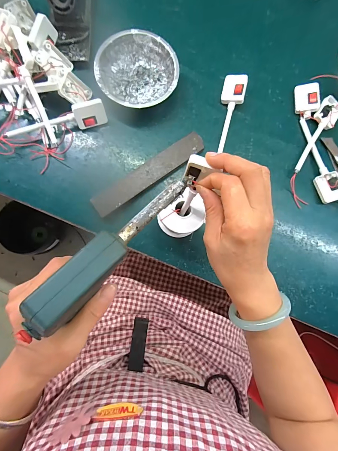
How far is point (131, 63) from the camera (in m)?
0.39
